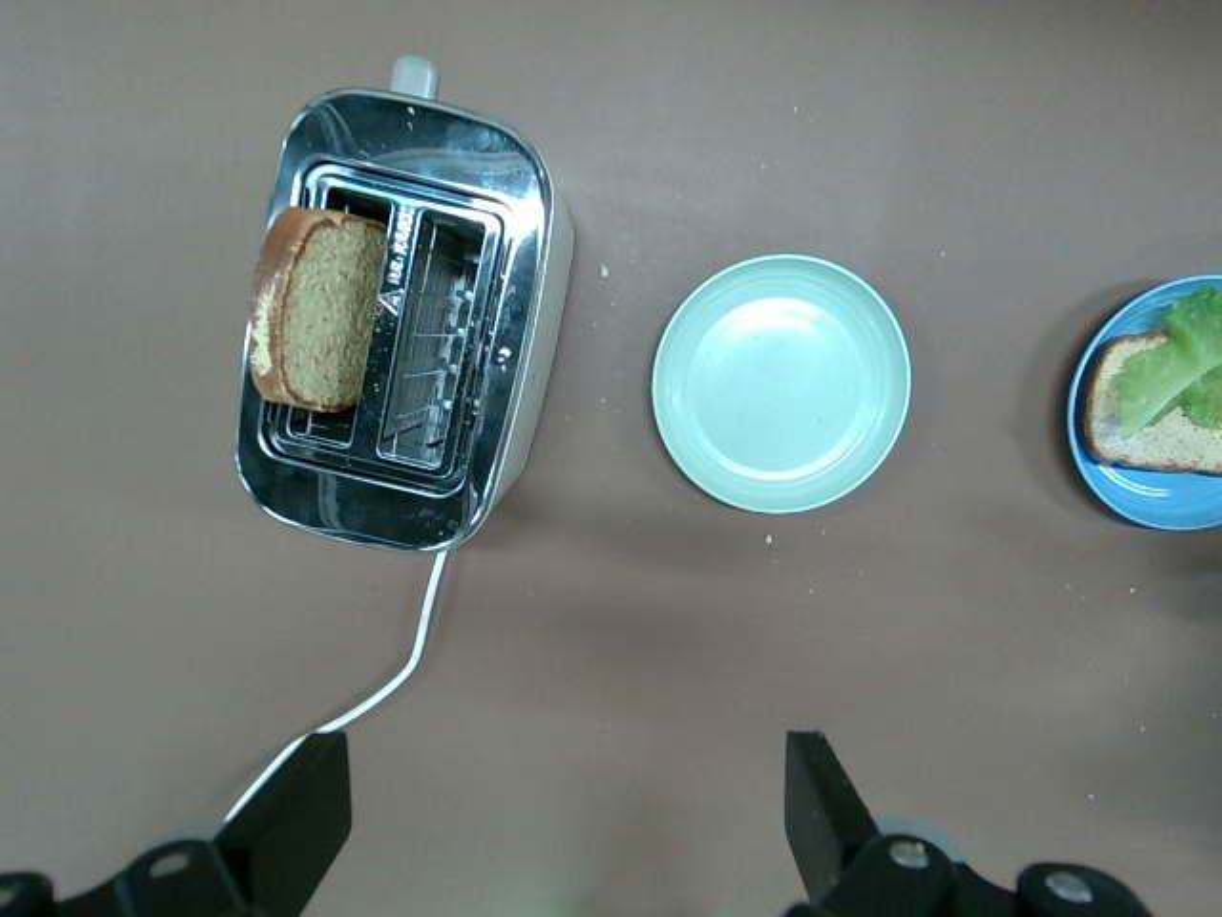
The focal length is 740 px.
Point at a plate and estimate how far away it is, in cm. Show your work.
Position in the image: (783, 371)
Edge pixels: (688, 477), (873, 292)
Span in the image = sqrt((873 - 688)**2 + (477 - 292)**2) = 262 px
Actual span ~ 19.9 cm
Depth = focal length * actual span / span in the image = 740 * 19.9 / 262 = 56.2 cm
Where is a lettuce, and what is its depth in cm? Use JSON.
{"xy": [1177, 373], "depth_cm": 56.0}
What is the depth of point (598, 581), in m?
0.622
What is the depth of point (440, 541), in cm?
42.9
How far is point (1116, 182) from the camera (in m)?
0.566
